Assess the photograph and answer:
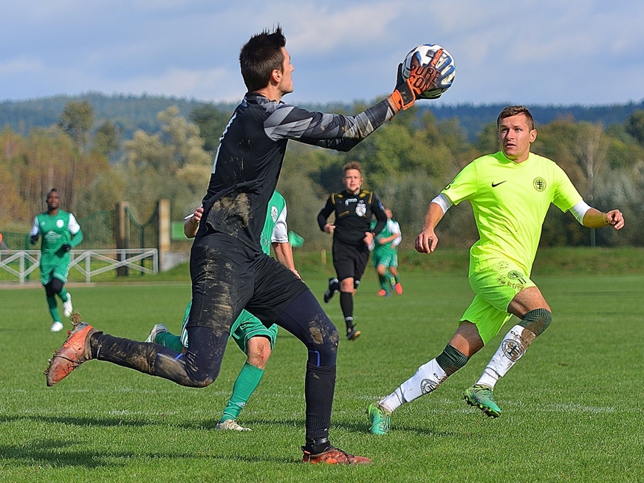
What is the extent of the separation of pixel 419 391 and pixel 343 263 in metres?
7.70

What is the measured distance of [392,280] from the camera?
1378 inches

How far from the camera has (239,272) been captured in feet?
16.6

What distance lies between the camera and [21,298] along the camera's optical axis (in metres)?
27.8

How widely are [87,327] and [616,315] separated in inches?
563

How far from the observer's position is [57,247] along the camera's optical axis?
53.5 feet

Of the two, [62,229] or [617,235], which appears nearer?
[62,229]

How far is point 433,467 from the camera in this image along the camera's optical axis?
5.15 metres

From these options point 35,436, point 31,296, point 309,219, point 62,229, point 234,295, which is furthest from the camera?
point 309,219

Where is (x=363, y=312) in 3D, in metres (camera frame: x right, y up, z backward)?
(0.91, -1.54, -20.11)

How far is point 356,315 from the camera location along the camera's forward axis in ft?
62.4

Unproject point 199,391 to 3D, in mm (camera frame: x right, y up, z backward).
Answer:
(-1149, -1398, -8632)

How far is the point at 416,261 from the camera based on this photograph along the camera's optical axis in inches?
1868

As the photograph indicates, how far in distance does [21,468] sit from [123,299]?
21.0 metres

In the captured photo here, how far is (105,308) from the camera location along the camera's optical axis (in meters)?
21.9

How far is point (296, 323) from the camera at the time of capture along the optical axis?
526 cm

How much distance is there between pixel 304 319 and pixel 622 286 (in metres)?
27.5

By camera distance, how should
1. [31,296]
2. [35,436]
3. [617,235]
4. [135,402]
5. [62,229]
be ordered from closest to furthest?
[35,436]
[135,402]
[62,229]
[31,296]
[617,235]

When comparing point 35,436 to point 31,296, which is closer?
point 35,436

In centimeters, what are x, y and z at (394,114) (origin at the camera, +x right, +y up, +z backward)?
(38, 66, -483)

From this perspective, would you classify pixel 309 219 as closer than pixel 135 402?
No

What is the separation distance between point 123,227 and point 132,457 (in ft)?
132

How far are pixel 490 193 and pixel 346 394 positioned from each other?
2.59m
